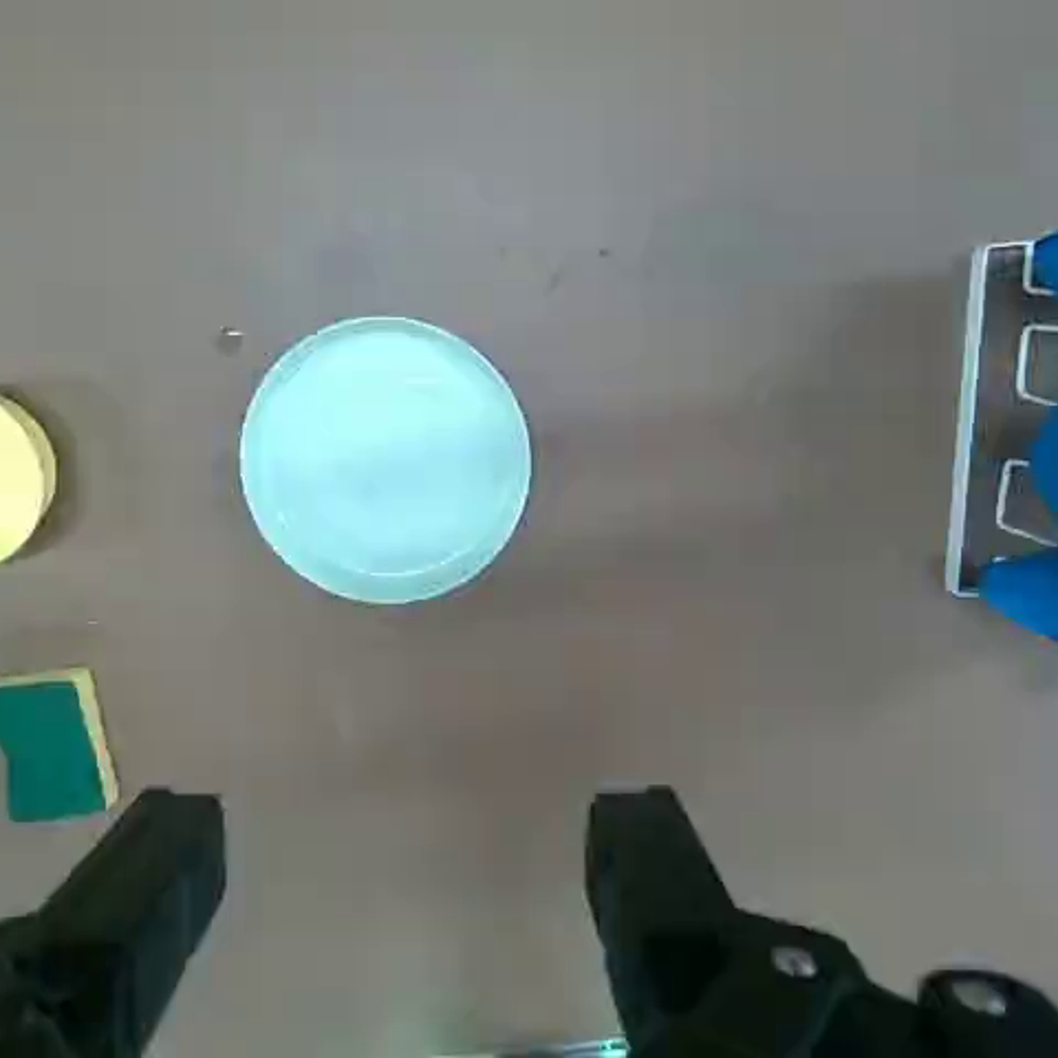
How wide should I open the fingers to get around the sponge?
Something like 6.8 centimetres.

